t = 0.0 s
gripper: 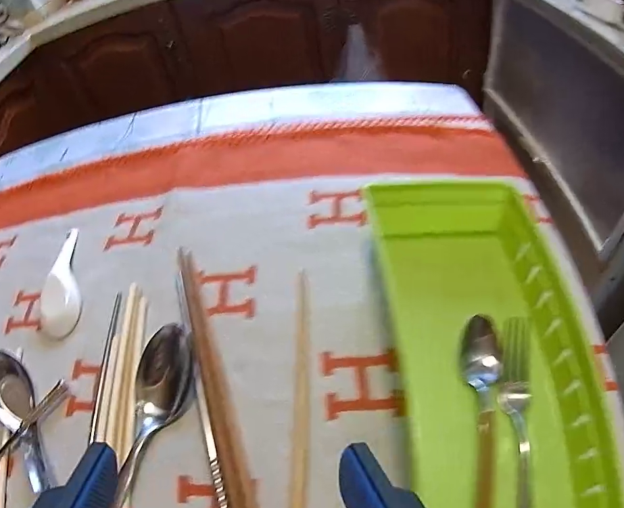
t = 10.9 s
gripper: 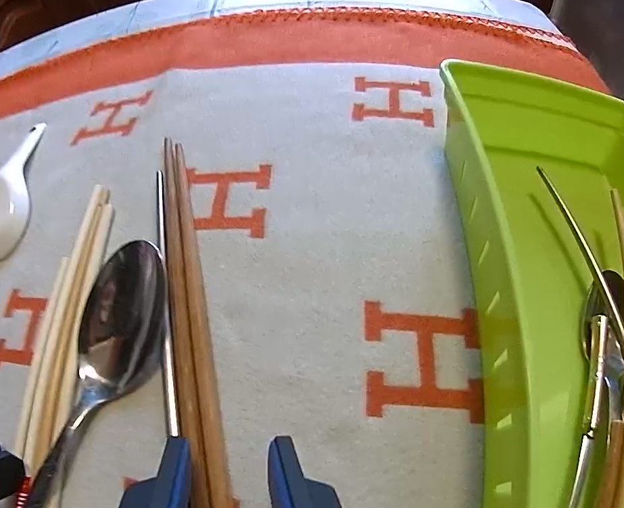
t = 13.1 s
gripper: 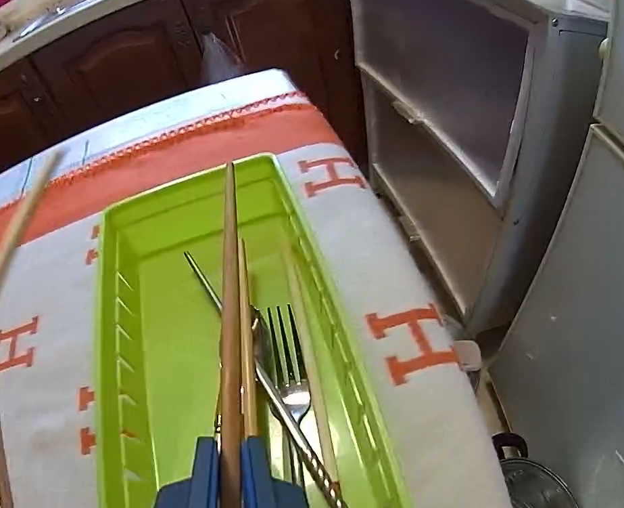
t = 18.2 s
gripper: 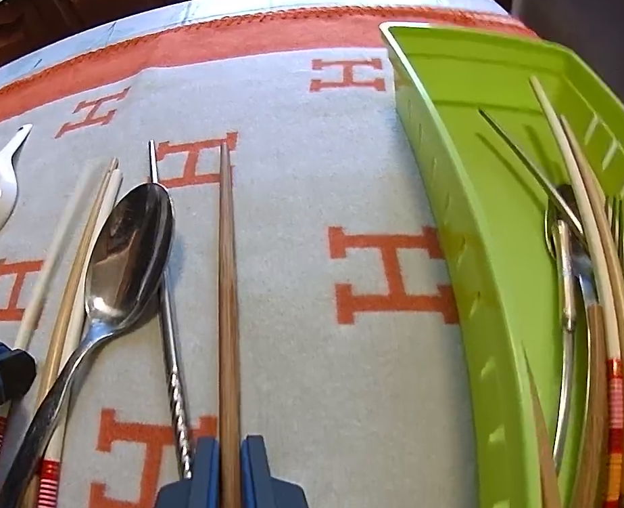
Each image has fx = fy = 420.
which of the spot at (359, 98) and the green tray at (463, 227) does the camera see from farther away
the spot at (359, 98)
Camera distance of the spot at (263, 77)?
about 25.1 centimeters
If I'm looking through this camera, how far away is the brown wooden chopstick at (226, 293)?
about 15.1 centimeters
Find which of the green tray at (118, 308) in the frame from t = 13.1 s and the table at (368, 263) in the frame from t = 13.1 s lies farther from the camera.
the table
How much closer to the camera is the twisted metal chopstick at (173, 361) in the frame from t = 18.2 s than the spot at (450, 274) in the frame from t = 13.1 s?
73.4 centimeters
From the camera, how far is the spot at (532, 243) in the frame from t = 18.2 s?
about 16.1 centimeters
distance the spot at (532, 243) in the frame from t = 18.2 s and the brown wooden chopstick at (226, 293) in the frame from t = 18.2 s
about 12.9 centimeters
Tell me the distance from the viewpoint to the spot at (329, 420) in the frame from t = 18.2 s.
about 12.4 centimeters
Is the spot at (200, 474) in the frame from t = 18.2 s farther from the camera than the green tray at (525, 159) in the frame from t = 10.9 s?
nope
